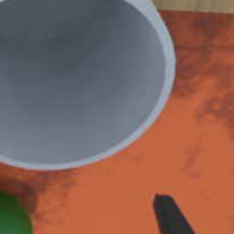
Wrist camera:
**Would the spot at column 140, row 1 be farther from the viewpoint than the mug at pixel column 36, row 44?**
no

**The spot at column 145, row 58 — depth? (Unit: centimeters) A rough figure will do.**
18 cm or so.

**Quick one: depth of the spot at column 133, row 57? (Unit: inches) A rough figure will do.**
Looks like 7 in.

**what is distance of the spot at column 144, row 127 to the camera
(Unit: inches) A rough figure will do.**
Roughly 7 in from the viewpoint.

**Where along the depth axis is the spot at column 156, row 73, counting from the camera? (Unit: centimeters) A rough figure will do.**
Approximately 16 cm.

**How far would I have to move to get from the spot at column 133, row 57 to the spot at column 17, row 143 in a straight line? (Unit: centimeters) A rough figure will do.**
approx 6 cm

